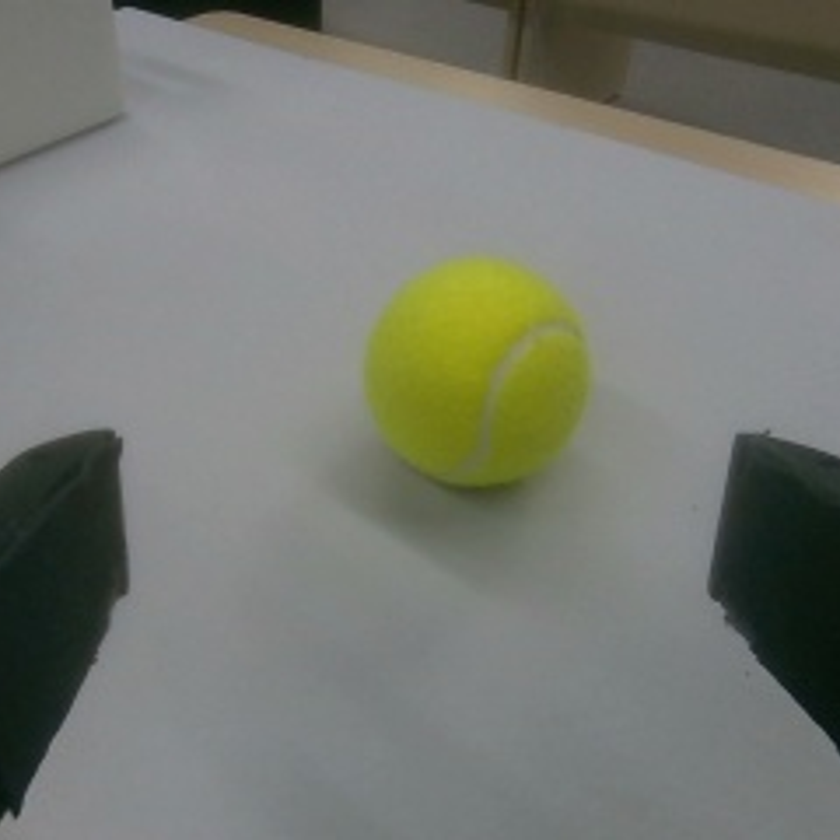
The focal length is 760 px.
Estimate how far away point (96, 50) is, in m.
0.421
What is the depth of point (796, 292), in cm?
32.0
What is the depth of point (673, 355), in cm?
29.2
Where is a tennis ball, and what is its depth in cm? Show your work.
Position in the image: (477, 372)
Edge pixels: (477, 257), (477, 488)
Span in pixels = 488 − 257 = 231 px
True span ≈ 6.6 cm
Distance = focal length × true span / span in pixels = 760 × 6.6 / 231 = 21.7 cm
